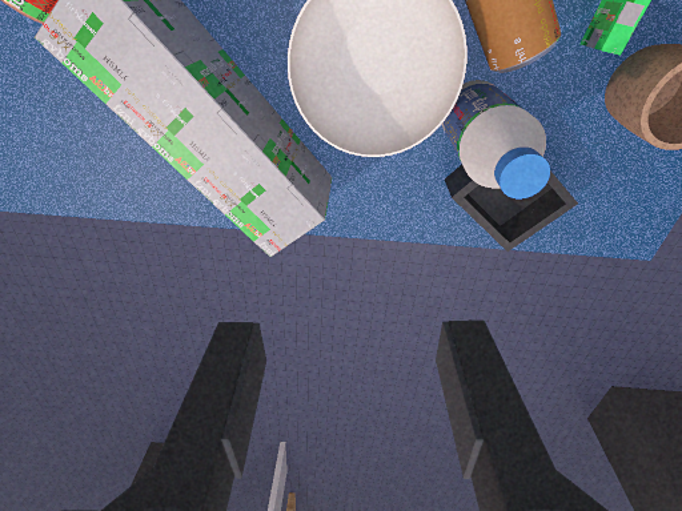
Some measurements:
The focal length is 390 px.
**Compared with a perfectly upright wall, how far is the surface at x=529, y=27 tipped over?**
87°

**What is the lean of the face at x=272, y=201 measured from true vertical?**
90°

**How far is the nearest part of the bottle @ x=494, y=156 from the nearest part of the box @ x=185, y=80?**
12cm

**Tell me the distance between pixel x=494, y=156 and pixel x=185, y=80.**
22cm

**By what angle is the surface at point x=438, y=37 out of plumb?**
39°

